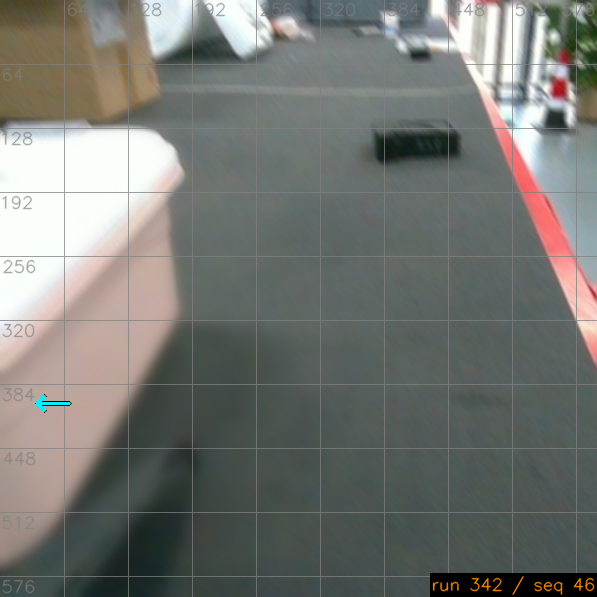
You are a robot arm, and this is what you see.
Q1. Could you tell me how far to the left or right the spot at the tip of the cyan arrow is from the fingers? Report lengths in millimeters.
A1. 182 to the left

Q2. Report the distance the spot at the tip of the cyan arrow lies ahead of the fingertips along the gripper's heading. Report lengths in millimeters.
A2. 160

